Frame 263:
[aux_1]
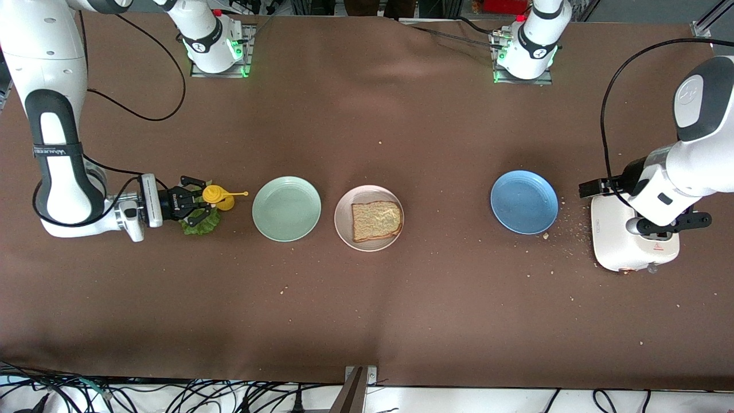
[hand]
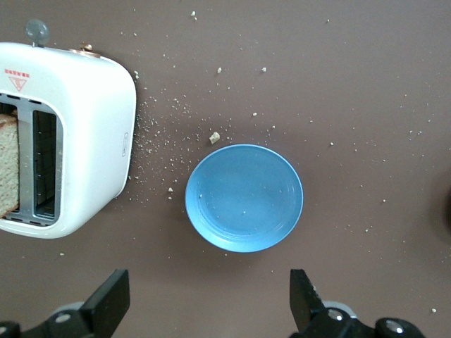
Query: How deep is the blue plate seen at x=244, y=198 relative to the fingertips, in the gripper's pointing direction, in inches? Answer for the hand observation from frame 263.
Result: Around 12.2 inches to go.
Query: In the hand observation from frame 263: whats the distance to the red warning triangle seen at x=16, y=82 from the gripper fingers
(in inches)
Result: 10.8 inches, roughly.
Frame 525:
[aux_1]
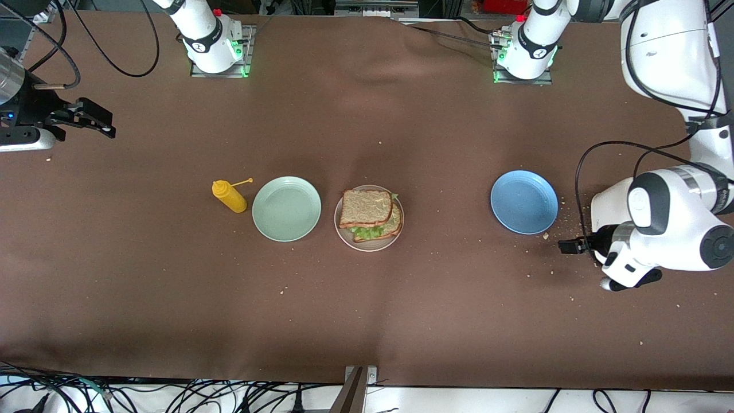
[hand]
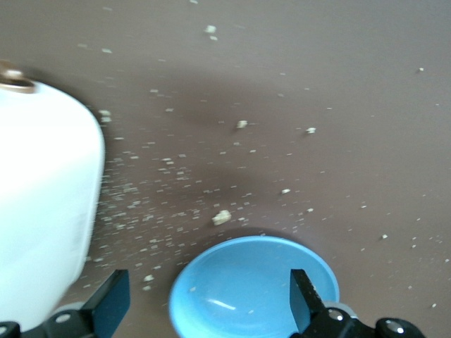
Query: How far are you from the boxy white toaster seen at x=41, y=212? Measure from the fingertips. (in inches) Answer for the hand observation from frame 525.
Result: 4.6 inches away.
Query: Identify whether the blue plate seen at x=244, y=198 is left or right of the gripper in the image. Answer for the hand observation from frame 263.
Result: Right.
